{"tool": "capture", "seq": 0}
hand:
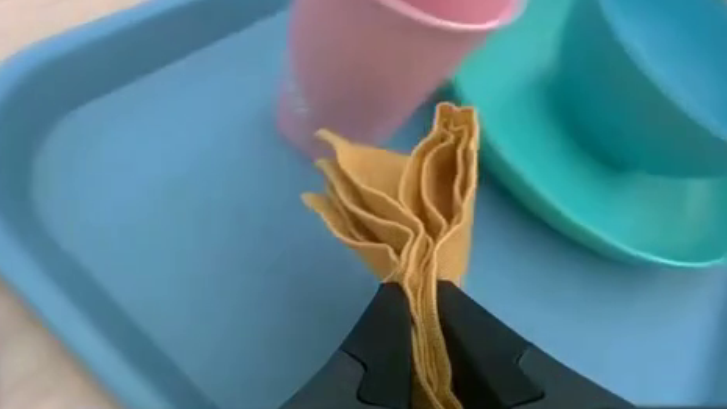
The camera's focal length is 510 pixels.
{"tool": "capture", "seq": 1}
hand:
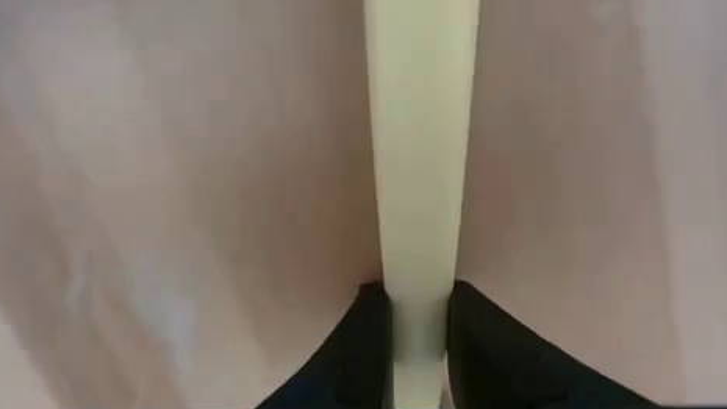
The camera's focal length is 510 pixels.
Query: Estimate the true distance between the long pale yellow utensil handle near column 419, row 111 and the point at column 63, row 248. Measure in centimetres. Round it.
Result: 7 cm
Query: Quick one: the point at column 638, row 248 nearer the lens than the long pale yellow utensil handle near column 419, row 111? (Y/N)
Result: N
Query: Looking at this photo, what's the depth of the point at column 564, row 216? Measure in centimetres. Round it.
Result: 11 cm
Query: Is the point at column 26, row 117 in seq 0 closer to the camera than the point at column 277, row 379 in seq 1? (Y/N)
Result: N
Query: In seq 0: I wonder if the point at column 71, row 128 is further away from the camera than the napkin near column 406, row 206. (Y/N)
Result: Y
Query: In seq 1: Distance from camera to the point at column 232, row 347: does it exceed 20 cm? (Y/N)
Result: N
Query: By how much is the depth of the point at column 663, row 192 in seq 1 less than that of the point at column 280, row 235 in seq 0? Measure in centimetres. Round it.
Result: 12 cm
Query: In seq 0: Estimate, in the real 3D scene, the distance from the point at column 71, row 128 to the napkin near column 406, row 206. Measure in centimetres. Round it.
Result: 16 cm
